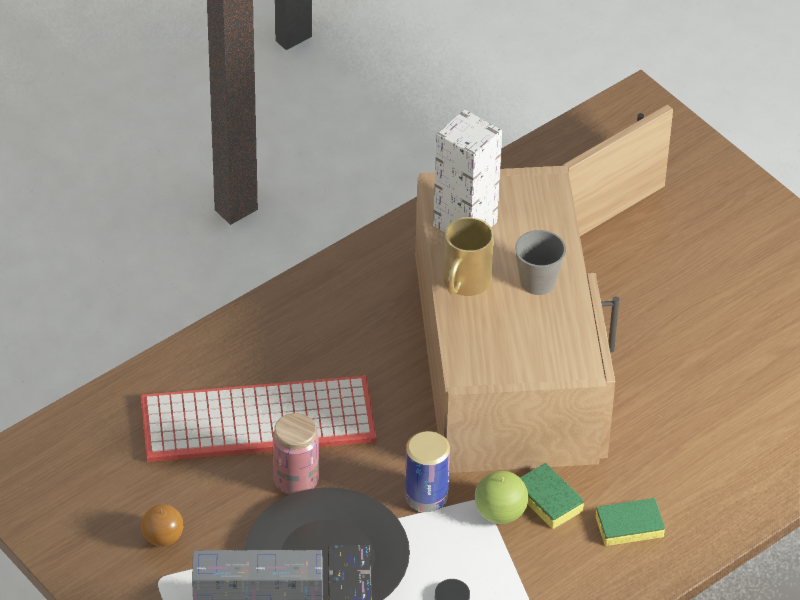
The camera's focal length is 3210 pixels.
Prompt: How far away from the viewer does the can at [427, 471] sit? No need to be exact. Say it as you would aloud.
Response: Four hundred eighty-three centimetres

Prompt: How much distance separates the camera from the jar at [295, 453]? No need to be exact. Say it as you would aloud.
Response: Four hundred eighty-five centimetres

Prompt: At what distance from the camera does the box at [467, 171] appear? No need to be exact. Say it as you would aloud.
Response: Four hundred ninety-two centimetres

Prompt: Do you think the cup at [539, 260] or the spot at [788, 42] is closer to the camera?
Response: The cup at [539, 260]

Prompt: Compute the depth of the spot at [588, 407] in camera coordinates. No need to be exact. Say it as you would aloud.
Response: Four hundred eighty-eight centimetres

